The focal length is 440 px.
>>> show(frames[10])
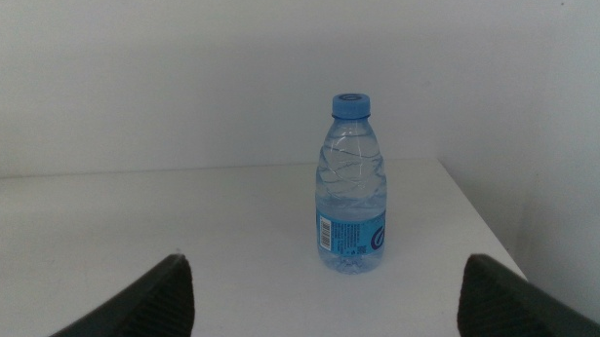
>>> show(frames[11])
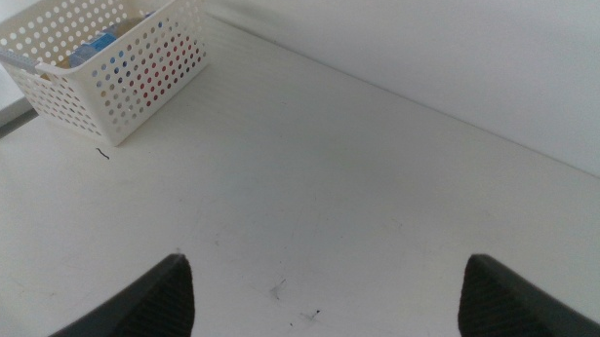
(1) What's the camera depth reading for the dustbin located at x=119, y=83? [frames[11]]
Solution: 22.6 inches.
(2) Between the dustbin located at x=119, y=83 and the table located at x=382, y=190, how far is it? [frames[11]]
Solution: 14.5 inches.
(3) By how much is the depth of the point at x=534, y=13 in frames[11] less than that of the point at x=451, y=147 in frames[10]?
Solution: 6.2 inches.
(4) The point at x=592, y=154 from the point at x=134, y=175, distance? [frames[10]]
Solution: 23.1 inches.
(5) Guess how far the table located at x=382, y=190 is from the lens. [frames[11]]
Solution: 22.9 inches.
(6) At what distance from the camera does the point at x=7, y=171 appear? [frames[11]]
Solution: 24.3 inches.
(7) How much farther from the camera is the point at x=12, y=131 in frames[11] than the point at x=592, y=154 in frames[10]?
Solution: 6.5 inches.
